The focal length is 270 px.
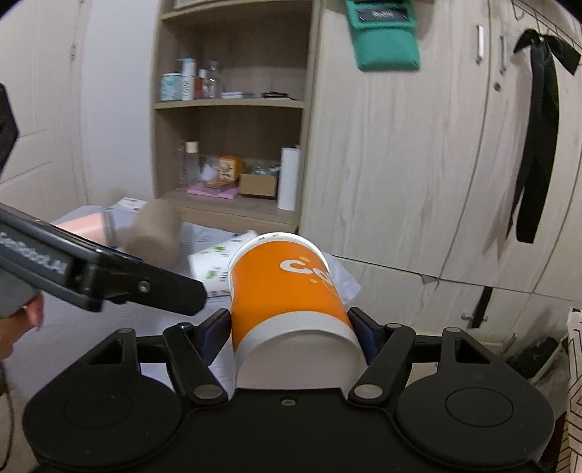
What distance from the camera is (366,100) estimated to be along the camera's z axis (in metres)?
0.49

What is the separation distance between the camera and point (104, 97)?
1012mm

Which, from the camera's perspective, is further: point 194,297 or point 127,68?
point 127,68

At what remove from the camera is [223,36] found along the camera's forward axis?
740mm

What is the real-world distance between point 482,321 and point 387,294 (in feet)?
1.14

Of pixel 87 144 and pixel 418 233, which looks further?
pixel 87 144

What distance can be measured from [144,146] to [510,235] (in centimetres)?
148.4

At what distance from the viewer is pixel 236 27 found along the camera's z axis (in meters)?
0.69

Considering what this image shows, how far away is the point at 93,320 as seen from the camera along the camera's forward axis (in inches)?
9.75

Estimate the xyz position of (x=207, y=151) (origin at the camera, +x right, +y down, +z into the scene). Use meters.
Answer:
(-0.319, -0.392, 0.974)

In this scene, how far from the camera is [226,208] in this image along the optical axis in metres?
0.78

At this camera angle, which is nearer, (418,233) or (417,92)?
(417,92)

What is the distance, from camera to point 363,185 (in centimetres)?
58.2

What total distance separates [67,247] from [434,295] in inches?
30.40

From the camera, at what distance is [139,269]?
0.10 m

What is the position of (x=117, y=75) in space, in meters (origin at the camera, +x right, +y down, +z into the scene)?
(-0.873, -0.896, 0.945)

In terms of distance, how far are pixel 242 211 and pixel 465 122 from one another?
2.065ft
